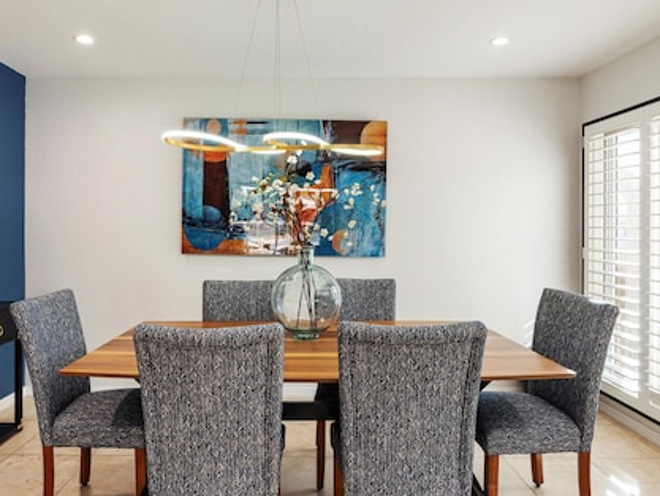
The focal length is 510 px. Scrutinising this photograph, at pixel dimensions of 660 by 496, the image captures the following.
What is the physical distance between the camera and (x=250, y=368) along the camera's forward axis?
5.40 ft

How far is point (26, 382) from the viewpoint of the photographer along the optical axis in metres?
3.96

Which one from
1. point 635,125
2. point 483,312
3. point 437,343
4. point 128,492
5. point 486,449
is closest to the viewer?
point 437,343

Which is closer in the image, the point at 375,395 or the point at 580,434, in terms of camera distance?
the point at 375,395

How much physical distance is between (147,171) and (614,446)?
3642 millimetres

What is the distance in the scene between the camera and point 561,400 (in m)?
2.38

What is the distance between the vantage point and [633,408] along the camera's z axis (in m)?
3.42

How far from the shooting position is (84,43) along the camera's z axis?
3.05 m

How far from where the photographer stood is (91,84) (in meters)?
3.77

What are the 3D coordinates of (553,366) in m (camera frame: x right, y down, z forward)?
(0.88, 0.46, 2.09)

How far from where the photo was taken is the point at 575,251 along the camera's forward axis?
4.06 metres

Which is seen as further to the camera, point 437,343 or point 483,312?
point 483,312

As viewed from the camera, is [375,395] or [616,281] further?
[616,281]

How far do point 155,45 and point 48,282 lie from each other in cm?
203

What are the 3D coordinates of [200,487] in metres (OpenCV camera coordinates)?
(-0.44, 0.80, 1.72)

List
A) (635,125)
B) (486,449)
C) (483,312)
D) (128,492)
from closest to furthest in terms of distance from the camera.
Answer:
(486,449)
(128,492)
(635,125)
(483,312)

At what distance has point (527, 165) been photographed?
13.1 feet

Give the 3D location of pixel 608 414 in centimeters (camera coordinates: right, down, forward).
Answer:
(193, 115, 374)

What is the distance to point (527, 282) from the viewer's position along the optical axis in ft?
13.3

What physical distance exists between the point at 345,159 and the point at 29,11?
2246mm

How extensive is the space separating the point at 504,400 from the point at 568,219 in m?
2.13

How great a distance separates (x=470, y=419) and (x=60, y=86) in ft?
12.2

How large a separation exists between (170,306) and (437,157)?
237 centimetres
